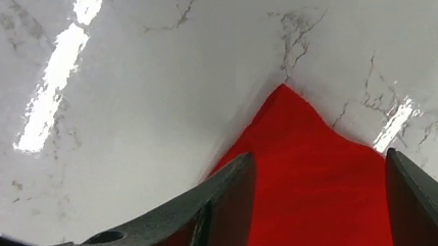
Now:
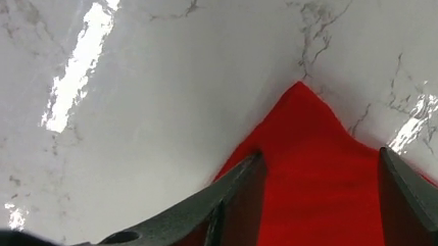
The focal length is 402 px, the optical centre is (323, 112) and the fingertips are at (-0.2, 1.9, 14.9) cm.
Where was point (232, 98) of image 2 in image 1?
[220, 102]
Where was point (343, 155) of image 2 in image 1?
[324, 151]
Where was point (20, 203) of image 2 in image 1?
[22, 207]
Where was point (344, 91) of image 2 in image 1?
[323, 92]
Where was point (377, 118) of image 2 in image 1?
[354, 116]
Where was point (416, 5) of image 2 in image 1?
[384, 13]
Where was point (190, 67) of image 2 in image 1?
[181, 74]
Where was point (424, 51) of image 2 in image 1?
[393, 54]
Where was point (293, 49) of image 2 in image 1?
[275, 55]
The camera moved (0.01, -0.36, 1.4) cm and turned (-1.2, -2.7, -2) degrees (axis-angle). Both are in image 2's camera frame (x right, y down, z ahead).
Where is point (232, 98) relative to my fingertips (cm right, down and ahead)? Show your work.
Match in image 1: (220, 102)
Lens distortion: small
Corrected for the turn = (220, 102) rotated by (1.2, 2.7, 2) degrees = (240, 90)
Shift in x = 240 - 232 = 8 px, too small to triangulate
Depth ~ 13.9 cm
Right of the camera = (x - centre x) * depth / focal length = (232 - 323) * 13.9 / 402 = -3.1 cm
Down from the camera = (y - centre y) * depth / focal length = (98 - 112) * 13.9 / 402 = -0.5 cm
From the fingertips = (right, down, depth) - fingertips = (-3.1, -0.5, 13.9) - (-0.2, 1.9, 14.9) = (-2.9, -2.4, -1.0) cm
Would the fingertips close on that exact spot? no
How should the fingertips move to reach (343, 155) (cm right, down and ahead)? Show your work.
Match in image 1: (324, 151)
Lens distortion: small
Corrected for the turn = (324, 151) rotated by (1.2, 2.7, 2) degrees = (342, 143)
Shift in y = 143 - 155 = -12 px
Pixels from centre = 143 - 112 = 31 px
Depth = (focal length * move down - pixels from centre * move ahead) / shift = (402 * (-0.36) - 31 * 1.4) / (-12) = (-144.72 - 43.4) / (-12) = -188.12 / (-12) = 15.7 cm
Right of the camera = (x - centre x) * depth / focal length = (343 - 323) * 15.7 / 402 = 0.8 cm
Down from the camera = (y - centre y) * depth / focal length = (155 - 112) * 15.7 / 402 = 1.7 cm
From the fingertips = (right, down, depth) - fingertips = (0.8, 1.7, 15.7) - (-0.2, 1.9, 14.9) = (1.0, -0.2, 0.8) cm
Would the fingertips close on that exact spot? maybe
